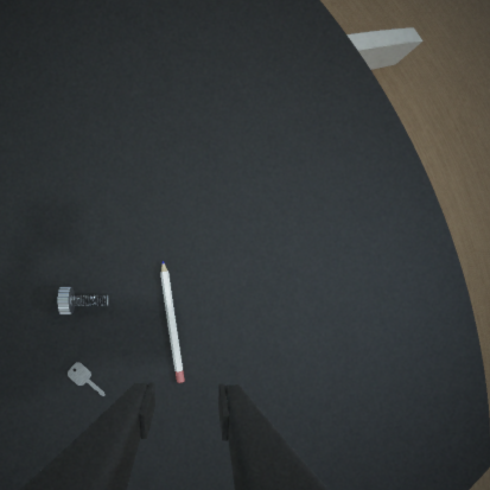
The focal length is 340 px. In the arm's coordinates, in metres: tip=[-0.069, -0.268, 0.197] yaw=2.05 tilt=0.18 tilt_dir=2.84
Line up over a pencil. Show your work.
Pencil: at (171, 324)
Where the gripper would land: (166, 321)
Offset right in the picture ≈ 0.004 m
Offset up in the picture ≈ -0.002 m
Picture right, in the arm's axes = (cos(yaw), sin(yaw)) = (cos(2.05), sin(2.05)) = (-0.461, 0.887)
Picture up, in the arm's axes = (-sin(yaw), cos(yaw)) = (-0.887, -0.461)
Move = offset right * picture right + offset up * picture up = 0.004 * (-0.461, 0.887) + (-0.002) * (-0.887, -0.461) = (0.000, 0.004) m
Target = tip + move = (-0.069, -0.268) + (0.000, 0.004) = (-0.069, -0.264) m
Length of the move = sqrt(0.000^2 + 0.004^2) = 0.004 m
Lined up before moving (within 0.02 m)? 0.004 < 0.02, so yes
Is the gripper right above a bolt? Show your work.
Bolt: at (72, 300)
Where the gripper would land: (166, 321)
Offset right in the picture ≈ -0.096 m
Offset up in the picture ≈ 0.022 m
Picture right, in the arm's axes = (cos(yaw), sin(yaw)) = (cos(2.05), sin(2.05)) = (-0.461, 0.887)
Picture up, in the arm's axes = (-sin(yaw), cos(yaw)) = (-0.887, -0.461)
Move = offset right * picture right + offset up * picture up = -0.096 * (-0.461, 0.887) + 0.022 * (-0.887, -0.461) = (0.025, -0.095) m
Target = tip + move = (-0.069, -0.268) + (0.025, -0.095) = (-0.044, -0.363) m
Length of the move = sqrt(0.025^2 + (-0.095)^2) = 0.098 m
Lined up (within 0.02 m)? 0.098 >= 0.02, so no
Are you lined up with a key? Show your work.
Key: at (83, 376)
Where the gripper would land: (166, 321)
Offset right in the picture ≈ -0.091 m
Offset up in the picture ≈ -0.062 m
Picture right, in the arm's axes = (cos(yaw), sin(yaw)) = (cos(2.05), sin(2.05)) = (-0.461, 0.887)
Picture up, in the arm's axes = (-sin(yaw), cos(yaw)) = (-0.887, -0.461)
Move = offset right * picture right + offset up * picture up = -0.091 * (-0.461, 0.887) + (-0.062) * (-0.887, -0.461) = (0.097, -0.052) m
Target = tip + move = (-0.069, -0.268) + (0.097, -0.052) = (0.028, -0.320) m
Length of the move = sqrt(0.097^2 + (-0.052)^2) = 0.110 m
Lined up (within 0.02 m)? 0.110 >= 0.02, so no
